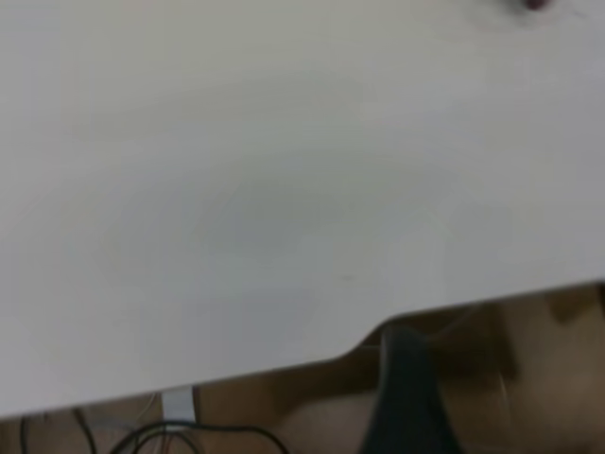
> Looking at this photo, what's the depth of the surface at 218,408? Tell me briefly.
The camera sees the surface at 218,408 at a depth of 43.0 inches.
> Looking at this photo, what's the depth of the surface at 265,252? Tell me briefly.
The camera sees the surface at 265,252 at a depth of 18.4 inches.
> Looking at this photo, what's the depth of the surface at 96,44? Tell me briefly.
The camera sees the surface at 96,44 at a depth of 20.6 inches.
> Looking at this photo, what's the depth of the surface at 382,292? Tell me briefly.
The camera sees the surface at 382,292 at a depth of 18.1 inches.
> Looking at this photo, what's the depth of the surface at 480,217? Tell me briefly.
The camera sees the surface at 480,217 at a depth of 18.9 inches.
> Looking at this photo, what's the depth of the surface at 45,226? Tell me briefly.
The camera sees the surface at 45,226 at a depth of 18.5 inches.
